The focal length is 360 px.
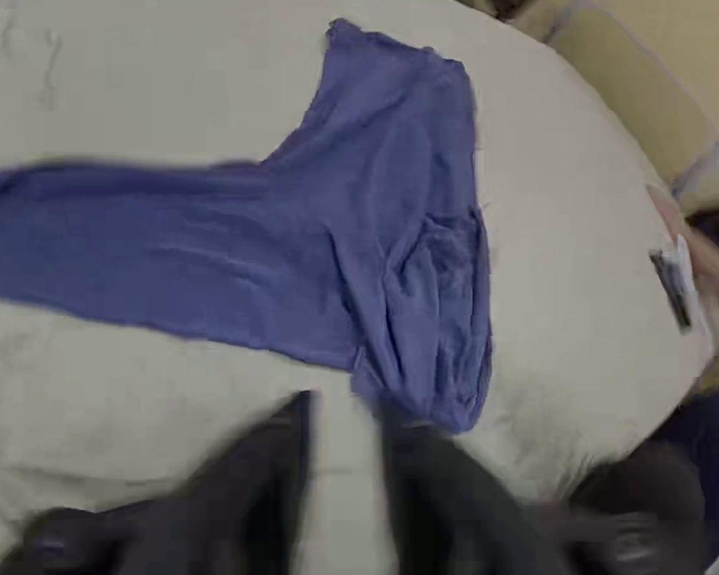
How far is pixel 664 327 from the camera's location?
0.465 meters

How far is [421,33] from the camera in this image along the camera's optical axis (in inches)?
23.36

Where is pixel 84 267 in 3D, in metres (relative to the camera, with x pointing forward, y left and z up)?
(0.208, 0.193, 0.008)

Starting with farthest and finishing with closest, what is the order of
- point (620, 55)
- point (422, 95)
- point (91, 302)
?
1. point (620, 55)
2. point (422, 95)
3. point (91, 302)

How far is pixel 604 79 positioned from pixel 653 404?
1.491 metres

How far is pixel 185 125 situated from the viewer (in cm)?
30.0

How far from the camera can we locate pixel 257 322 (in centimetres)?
24.4

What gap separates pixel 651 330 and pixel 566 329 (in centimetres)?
22.9

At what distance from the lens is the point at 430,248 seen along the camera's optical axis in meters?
0.328

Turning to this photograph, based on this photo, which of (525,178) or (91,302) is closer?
(91,302)

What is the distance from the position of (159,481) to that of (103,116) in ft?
1.052

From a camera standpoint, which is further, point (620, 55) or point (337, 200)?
point (620, 55)

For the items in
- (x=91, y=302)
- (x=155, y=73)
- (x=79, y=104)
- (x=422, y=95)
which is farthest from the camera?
(x=422, y=95)

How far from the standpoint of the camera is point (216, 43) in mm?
370

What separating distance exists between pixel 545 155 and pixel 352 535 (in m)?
0.592

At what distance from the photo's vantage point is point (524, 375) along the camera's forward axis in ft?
1.048

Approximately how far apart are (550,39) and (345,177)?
5.944ft

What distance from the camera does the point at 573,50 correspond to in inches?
50.14

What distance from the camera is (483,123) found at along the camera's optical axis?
1.625 ft

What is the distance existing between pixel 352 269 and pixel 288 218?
0.067 metres

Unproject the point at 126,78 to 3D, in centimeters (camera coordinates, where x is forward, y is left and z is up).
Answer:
(29.5, 25.5, 21.8)

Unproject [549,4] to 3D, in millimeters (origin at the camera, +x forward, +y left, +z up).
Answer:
(1316, -1009, 1421)

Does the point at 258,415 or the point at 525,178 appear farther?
the point at 525,178
